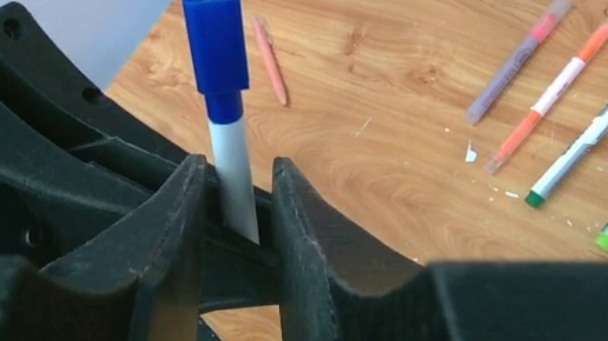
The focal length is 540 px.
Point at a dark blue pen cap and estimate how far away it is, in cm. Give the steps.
Location: (212, 3)
Edges: (191, 53), (245, 46)
Apparent size = √((245 - 191)² + (53 - 46)²) = 54 px
Actual size ≈ 1.1 cm
Distance = focal length × actual size / apparent size = 540 × 1.1 / 54 = 11.0 cm
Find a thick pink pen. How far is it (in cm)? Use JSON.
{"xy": [558, 7], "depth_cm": 40.3}
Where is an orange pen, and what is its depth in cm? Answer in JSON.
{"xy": [574, 66], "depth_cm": 37.2}
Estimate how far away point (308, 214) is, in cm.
10.1
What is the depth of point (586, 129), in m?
0.349
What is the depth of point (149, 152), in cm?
15.9
